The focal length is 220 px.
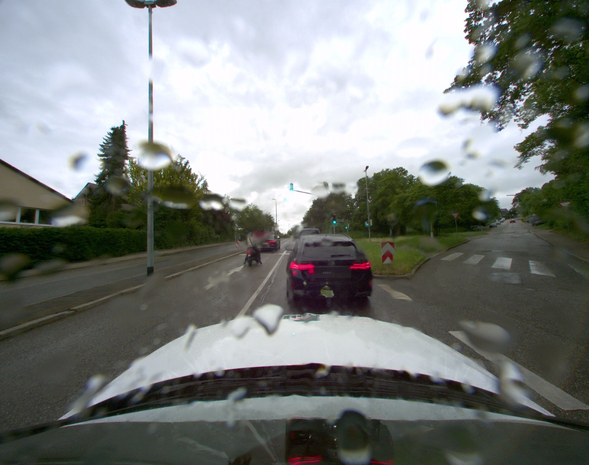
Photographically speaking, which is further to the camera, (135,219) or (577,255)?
(135,219)

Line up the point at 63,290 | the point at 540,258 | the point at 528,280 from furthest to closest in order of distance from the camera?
the point at 540,258 → the point at 63,290 → the point at 528,280

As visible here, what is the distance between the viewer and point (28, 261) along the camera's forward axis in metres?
11.5

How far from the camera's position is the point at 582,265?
7.95 meters

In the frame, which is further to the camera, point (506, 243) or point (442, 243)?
point (506, 243)

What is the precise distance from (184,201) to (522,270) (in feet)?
98.2

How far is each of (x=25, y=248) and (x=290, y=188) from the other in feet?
53.6

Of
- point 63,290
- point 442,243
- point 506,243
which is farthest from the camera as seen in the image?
point 506,243

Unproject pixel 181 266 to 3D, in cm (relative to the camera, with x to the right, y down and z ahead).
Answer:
(-540, 160, 1020)

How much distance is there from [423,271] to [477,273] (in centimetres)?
160

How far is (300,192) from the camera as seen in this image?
19.8 m

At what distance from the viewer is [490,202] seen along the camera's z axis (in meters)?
55.5

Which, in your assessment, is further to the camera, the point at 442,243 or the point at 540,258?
the point at 442,243

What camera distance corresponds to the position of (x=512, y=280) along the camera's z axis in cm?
616

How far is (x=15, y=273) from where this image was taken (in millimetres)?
10743

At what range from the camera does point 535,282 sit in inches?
231

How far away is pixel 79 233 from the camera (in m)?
14.5

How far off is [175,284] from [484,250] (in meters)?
16.8

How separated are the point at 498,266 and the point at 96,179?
120 feet

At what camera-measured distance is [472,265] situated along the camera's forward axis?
28.9 ft

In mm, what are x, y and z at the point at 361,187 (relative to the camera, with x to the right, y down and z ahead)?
(14148, -9691, 49811)

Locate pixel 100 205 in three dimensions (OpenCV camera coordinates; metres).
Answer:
(-22.53, -2.86, 25.06)

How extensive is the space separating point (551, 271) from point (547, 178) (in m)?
19.2
